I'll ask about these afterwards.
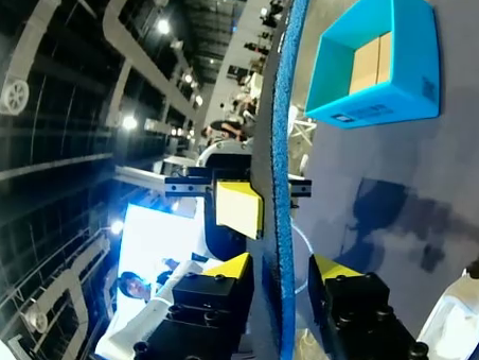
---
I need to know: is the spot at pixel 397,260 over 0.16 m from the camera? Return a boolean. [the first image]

True

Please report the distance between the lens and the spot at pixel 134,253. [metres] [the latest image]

Around 1.70 m

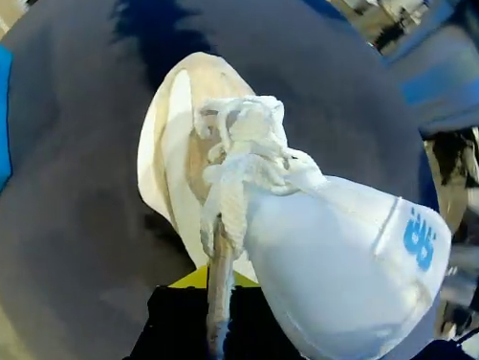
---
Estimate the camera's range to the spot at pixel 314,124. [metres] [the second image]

Around 0.22 m

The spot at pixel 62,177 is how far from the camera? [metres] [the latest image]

Around 0.18 m

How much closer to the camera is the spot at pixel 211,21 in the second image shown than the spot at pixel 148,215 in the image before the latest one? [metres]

1.58 m

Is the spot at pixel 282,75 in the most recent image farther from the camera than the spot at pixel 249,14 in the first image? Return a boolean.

False

